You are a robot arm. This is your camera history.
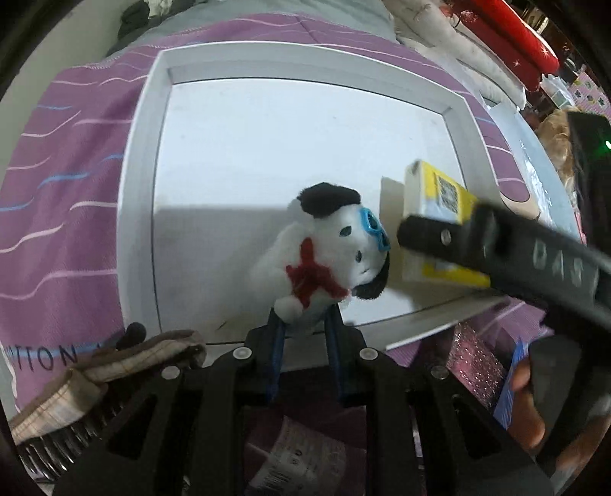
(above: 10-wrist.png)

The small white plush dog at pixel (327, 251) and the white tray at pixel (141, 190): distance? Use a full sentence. Going straight from the small white plush dog at pixel (327, 251) to the white tray at pixel (141, 190) covers 11.1 centimetres.
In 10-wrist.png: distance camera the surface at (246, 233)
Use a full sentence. The depth of the surface at (246, 233) is 13.4 centimetres.
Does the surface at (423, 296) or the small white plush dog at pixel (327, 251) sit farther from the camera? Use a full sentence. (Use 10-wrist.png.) As for the surface at (423, 296) and the small white plush dog at pixel (327, 251), the farther away is the surface at (423, 296).
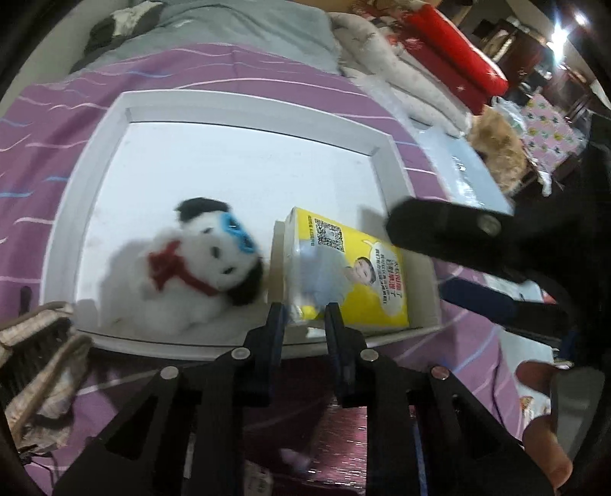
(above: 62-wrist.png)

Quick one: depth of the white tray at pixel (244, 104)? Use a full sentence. The white tray at pixel (244, 104) sits 16.6 centimetres from the camera.
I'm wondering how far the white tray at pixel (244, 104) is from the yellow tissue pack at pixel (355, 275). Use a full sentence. The distance separating the yellow tissue pack at pixel (355, 275) and the white tray at pixel (244, 104) is roughly 16.2 centimetres.
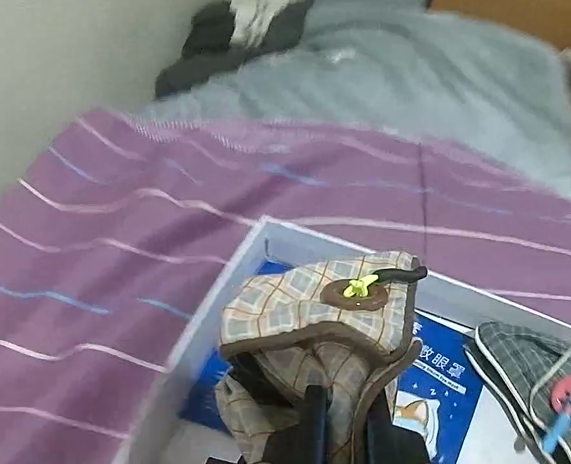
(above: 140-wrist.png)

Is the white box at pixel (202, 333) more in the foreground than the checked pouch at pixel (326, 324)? No.
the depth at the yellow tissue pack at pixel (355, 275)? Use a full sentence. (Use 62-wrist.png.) The scene depth at the yellow tissue pack at pixel (355, 275) is 14.0 centimetres.
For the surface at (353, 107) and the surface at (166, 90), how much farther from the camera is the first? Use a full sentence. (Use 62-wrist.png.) Seen from the camera, the surface at (353, 107) lies further off than the surface at (166, 90) by about 10.6 centimetres.
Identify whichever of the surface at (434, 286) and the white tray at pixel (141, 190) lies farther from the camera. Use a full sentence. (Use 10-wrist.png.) Of the surface at (434, 286) and the white tray at pixel (141, 190), the one farther from the camera is the surface at (434, 286).
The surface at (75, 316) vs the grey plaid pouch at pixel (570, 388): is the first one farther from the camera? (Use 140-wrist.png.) Yes.
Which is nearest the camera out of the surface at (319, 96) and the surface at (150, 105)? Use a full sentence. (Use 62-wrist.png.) From the camera's viewpoint, the closer of the surface at (319, 96) and the surface at (150, 105) is the surface at (150, 105).
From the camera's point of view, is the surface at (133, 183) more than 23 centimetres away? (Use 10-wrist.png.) No.
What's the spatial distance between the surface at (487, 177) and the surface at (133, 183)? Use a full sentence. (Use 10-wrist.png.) The actual distance between the surface at (487, 177) and the surface at (133, 183) is close to 26.2 centimetres.
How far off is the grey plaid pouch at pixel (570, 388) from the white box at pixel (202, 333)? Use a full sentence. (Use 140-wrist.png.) Taking depth into account, the white box at pixel (202, 333) and the grey plaid pouch at pixel (570, 388) are 21.0 centimetres apart.
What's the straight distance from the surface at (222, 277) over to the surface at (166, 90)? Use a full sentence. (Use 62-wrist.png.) Going straight from the surface at (222, 277) to the surface at (166, 90) covers 16.4 centimetres.
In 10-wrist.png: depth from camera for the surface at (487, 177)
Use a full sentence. Measured from the camera, the surface at (487, 177) is 15.1 centimetres away.
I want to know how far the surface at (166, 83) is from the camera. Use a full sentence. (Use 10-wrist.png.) The depth of the surface at (166, 83) is 12.1 centimetres.
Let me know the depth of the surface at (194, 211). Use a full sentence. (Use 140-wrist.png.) By my estimate, the surface at (194, 211) is 26.6 centimetres from the camera.
